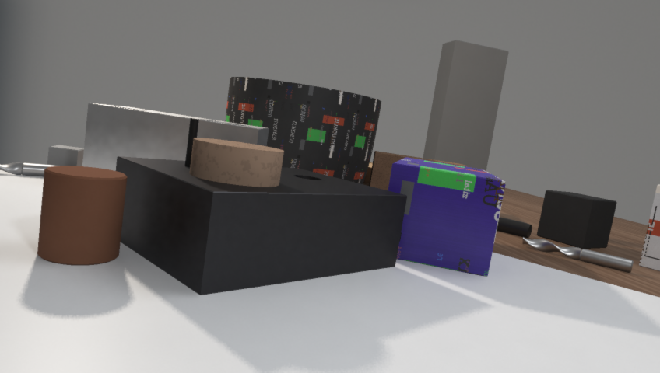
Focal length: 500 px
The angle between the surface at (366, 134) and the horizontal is 88 degrees.
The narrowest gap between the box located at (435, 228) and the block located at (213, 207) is 10 mm.
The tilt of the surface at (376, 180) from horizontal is 90 degrees.
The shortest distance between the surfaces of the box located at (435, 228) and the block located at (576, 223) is 121 mm.
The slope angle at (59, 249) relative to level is 90 degrees.
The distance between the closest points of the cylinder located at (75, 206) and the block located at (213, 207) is 10 mm.
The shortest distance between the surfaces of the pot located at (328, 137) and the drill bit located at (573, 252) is 248 mm.
